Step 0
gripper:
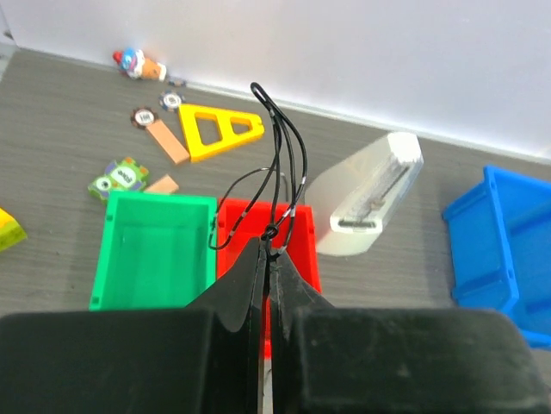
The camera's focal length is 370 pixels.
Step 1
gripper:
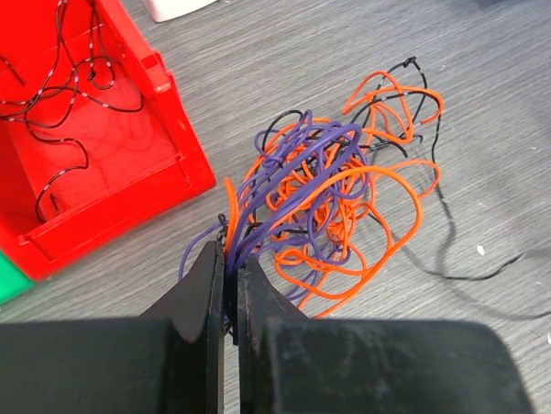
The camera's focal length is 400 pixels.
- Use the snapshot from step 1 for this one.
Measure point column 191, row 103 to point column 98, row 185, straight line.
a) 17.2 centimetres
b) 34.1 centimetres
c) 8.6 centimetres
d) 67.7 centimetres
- c)
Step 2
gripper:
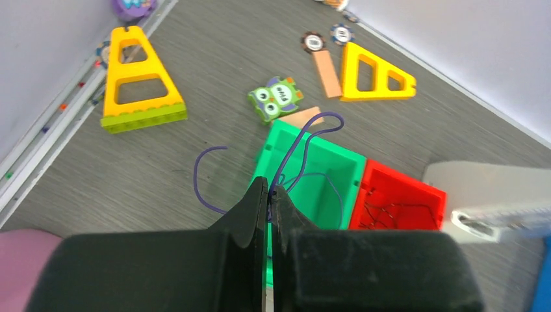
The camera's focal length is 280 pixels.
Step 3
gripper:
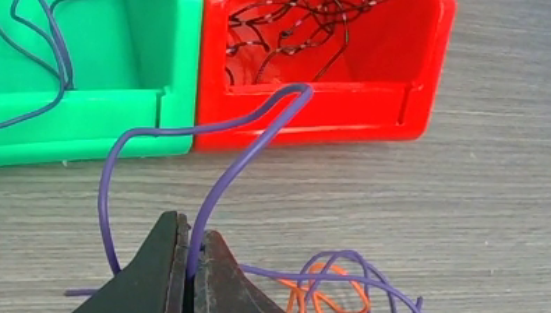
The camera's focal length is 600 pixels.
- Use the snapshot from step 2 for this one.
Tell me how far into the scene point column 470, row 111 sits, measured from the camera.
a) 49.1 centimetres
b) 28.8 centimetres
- a)
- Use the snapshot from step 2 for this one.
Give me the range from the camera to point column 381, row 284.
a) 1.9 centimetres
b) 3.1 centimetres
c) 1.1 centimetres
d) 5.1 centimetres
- b)
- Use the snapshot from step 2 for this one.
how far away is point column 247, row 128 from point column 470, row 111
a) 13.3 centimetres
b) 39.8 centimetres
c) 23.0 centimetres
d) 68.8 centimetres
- b)
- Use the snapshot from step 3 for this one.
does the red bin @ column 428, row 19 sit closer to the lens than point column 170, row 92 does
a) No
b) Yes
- a)
